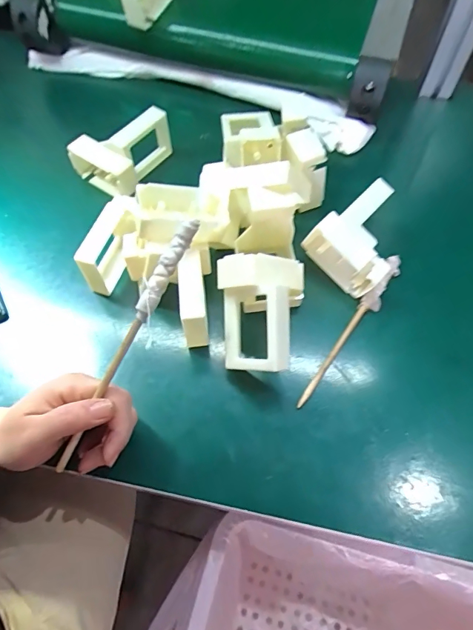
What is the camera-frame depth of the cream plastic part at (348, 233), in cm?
42.1
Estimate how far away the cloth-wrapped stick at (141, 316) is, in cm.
28.8
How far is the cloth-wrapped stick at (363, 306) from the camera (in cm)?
39.8
